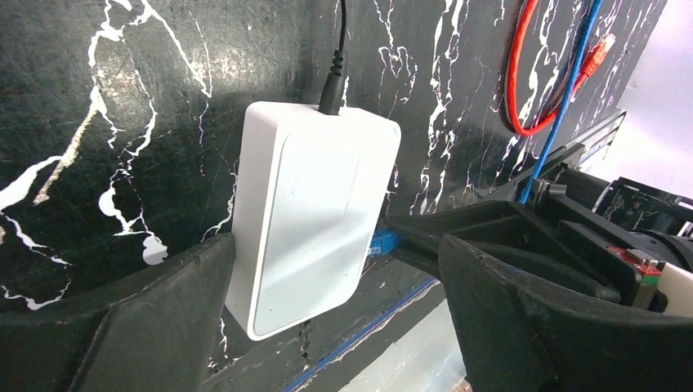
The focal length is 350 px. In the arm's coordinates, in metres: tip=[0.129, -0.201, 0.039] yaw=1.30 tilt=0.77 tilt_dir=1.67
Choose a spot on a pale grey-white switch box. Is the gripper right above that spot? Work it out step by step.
Pale grey-white switch box: pixel (315, 212)
Where the gripper would land: (324, 233)
Gap right in the picture: about -0.005 m
Gap up in the picture: about 0.013 m
Picture right, in the arm's axes = (cos(yaw), sin(yaw)) = (cos(1.30), sin(1.30)) = (0.267, 0.964)
Picture up, in the arm's axes = (-sin(yaw), cos(yaw)) = (-0.964, 0.267)
Move = gap right * picture right + gap up * picture up = -0.005 * (0.267, 0.964) + 0.013 * (-0.964, 0.267) = (-0.014, -0.001) m
Goal = tip + move = (0.129, -0.201) + (-0.014, -0.001) = (0.115, -0.202) m
Distance to move = sqrt((-0.014)^2 + (-0.001)^2) = 0.014 m
Lined up (within 0.02 m)? 0.014 < 0.02, so yes
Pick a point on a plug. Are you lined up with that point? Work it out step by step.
Plug: pixel (382, 242)
Where the gripper would land: (324, 233)
Gap right in the picture: about 0.050 m
Gap up in the picture: about -0.040 m
Picture right, in the arm's axes = (cos(yaw), sin(yaw)) = (cos(1.30), sin(1.30)) = (0.267, 0.964)
Picture up, in the arm's axes = (-sin(yaw), cos(yaw)) = (-0.964, 0.267)
Move = gap right * picture right + gap up * picture up = 0.050 * (0.267, 0.964) + (-0.040) * (-0.964, 0.267) = (0.052, 0.038) m
Goal = tip + move = (0.129, -0.201) + (0.052, 0.038) = (0.181, -0.163) m
Distance to move = sqrt(0.052^2 + 0.038^2) = 0.064 m
Lined up (within 0.02 m)? 0.064 >= 0.02, so no
